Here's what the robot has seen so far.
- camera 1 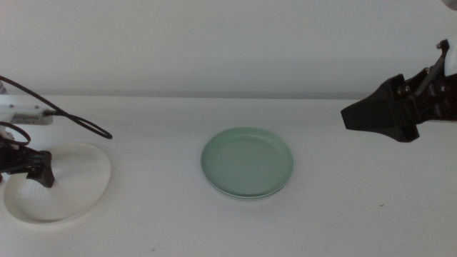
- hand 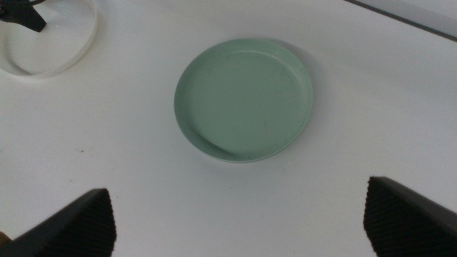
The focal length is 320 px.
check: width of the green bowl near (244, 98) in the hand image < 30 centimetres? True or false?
True.
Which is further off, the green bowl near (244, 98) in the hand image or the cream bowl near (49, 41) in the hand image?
The cream bowl.
